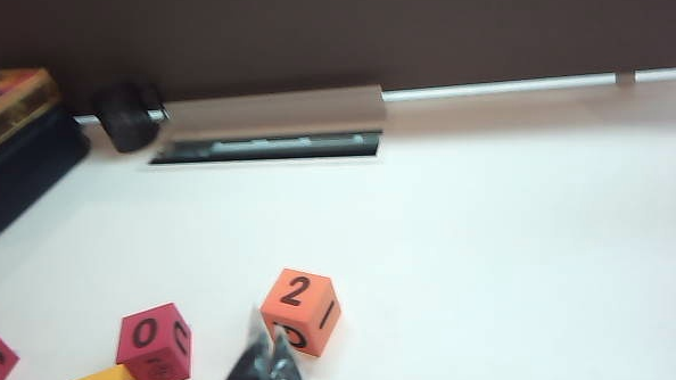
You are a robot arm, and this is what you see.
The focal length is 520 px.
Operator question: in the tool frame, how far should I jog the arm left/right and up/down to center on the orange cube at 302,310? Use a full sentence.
Aligning the claw with the orange cube at 302,310 in the end effector's frame takes 11 mm to the left and 279 mm down.

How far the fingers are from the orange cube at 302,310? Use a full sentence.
The distance separating the orange cube at 302,310 from the fingertips is 374 mm.

